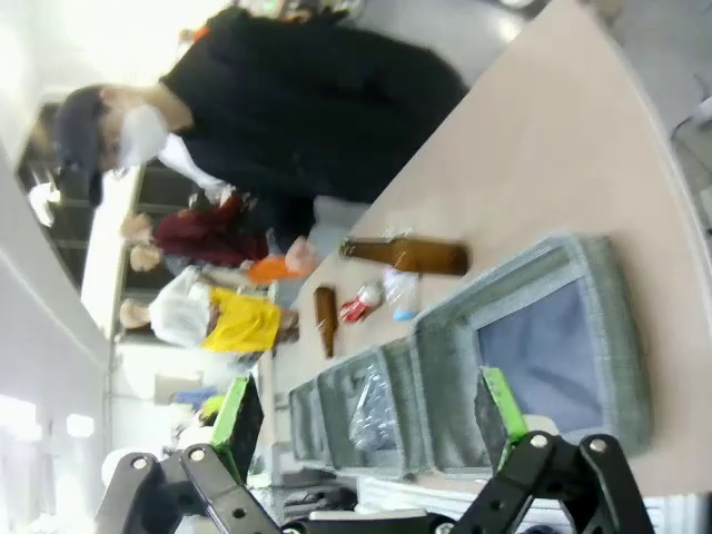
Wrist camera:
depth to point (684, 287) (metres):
0.280
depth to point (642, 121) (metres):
0.316
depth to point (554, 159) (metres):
0.432
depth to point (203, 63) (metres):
0.649
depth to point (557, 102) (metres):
0.421
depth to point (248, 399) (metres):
0.128
